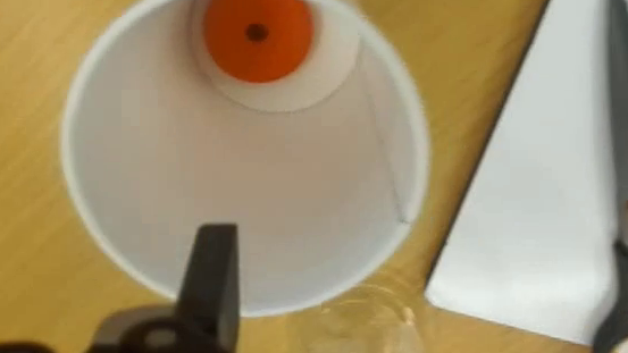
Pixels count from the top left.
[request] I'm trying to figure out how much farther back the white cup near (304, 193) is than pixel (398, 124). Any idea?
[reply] Approximately 4.2 centimeters
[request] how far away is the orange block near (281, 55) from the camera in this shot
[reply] Approximately 27.5 centimeters
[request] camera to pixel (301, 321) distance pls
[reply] Approximately 34.6 centimeters
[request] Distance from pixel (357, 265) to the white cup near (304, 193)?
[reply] Approximately 4.7 centimeters
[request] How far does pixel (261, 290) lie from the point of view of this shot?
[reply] Approximately 22.2 centimeters
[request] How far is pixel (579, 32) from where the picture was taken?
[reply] Approximately 28.5 centimeters
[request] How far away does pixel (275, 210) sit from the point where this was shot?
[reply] Approximately 25.1 centimeters
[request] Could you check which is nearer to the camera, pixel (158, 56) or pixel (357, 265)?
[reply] Pixel (357, 265)
